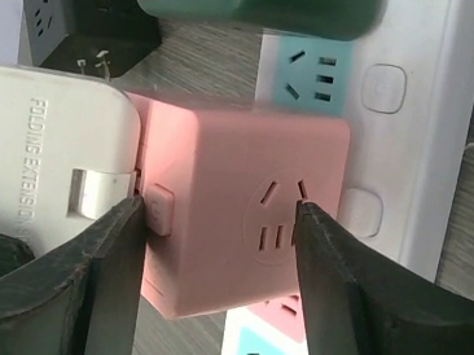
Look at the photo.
Q: If you push the white adapter located at (29, 149) sideways from its left side, as seen from the camera, does it move away from the gripper or toward the gripper? Answer in JSON.
A: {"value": "toward the gripper"}
Q: If the photo were read like a map with north at the top, which of the power strip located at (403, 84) or the white adapter located at (29, 149) would be further south? Answer in JSON.
A: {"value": "the white adapter"}
Q: If a robot mixed up left and right and fetched what it thought was the left one of the power strip and the black adapter located at (90, 27) in this image, which would it bring, the black adapter located at (90, 27) or the power strip? Answer in JSON.
A: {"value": "the power strip"}
Q: With equal real widths, which would appear narrower in the image: the power strip or the black adapter located at (90, 27)? Answer in JSON.
A: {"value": "the black adapter"}
Q: From the camera's view, which side of the power strip should I push, right or left, to slide it away from the white adapter located at (29, 149)? Answer in JSON.
A: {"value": "left"}
Q: If the image were displayed upside down on a monitor, which of the power strip or the white adapter located at (29, 149) would a viewer see further down the screen? Answer in JSON.
A: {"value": "the power strip"}
